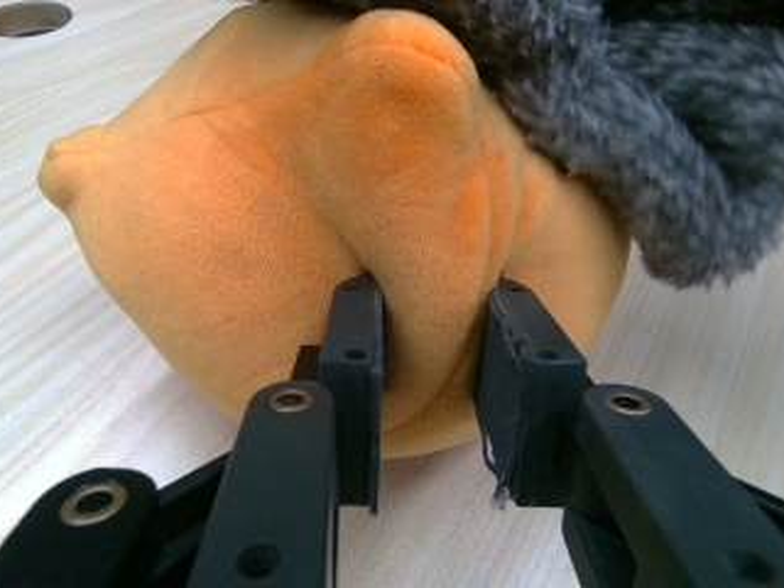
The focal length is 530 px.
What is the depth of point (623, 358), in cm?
18.7
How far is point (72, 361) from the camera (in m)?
0.171
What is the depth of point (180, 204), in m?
0.098
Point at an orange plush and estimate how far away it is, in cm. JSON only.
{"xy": [317, 160], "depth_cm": 8.8}
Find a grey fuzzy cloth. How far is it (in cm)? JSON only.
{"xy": [674, 96], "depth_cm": 11.3}
